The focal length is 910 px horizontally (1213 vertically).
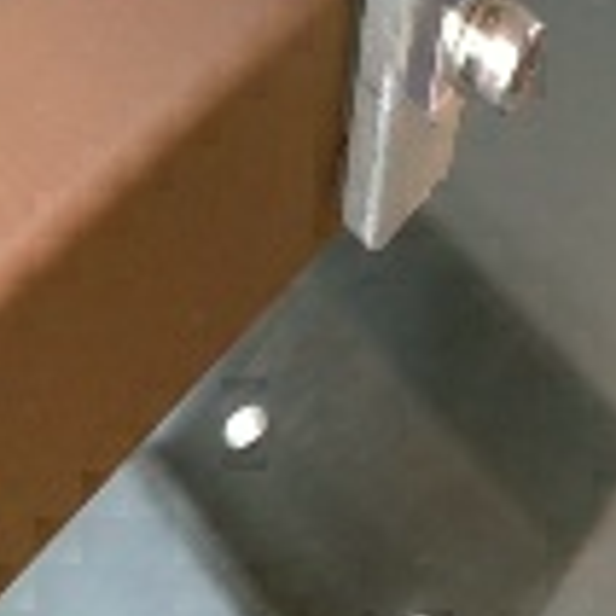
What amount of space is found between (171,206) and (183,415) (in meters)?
0.214

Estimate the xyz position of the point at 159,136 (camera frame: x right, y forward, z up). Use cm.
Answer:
(-1.8, 10.8, 1.5)

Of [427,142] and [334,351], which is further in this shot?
[334,351]

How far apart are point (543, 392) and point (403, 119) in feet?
0.538

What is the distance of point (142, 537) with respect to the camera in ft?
1.023

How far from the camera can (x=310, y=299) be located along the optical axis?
12.61 inches

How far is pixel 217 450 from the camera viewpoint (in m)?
0.309

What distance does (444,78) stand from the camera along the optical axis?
122 mm

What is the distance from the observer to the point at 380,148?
5.19 inches

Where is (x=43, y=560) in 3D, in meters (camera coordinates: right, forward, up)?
(-0.093, 0.314, -0.066)

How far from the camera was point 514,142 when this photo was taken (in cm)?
33.4

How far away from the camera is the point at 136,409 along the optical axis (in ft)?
0.426

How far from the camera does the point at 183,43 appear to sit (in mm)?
112

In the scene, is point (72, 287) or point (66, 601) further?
point (66, 601)

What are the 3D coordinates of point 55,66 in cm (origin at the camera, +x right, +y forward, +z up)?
(-3.1, 11.0, 2.2)

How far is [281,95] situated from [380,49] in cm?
1.4

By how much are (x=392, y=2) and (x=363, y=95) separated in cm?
1.5

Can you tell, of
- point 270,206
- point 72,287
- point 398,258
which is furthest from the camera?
point 398,258

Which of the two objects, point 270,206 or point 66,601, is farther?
point 66,601

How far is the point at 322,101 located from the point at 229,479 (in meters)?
0.191

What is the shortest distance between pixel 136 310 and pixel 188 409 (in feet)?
0.677

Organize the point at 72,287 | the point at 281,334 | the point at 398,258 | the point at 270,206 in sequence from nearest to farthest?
the point at 72,287, the point at 270,206, the point at 398,258, the point at 281,334

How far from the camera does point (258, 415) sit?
0.308m
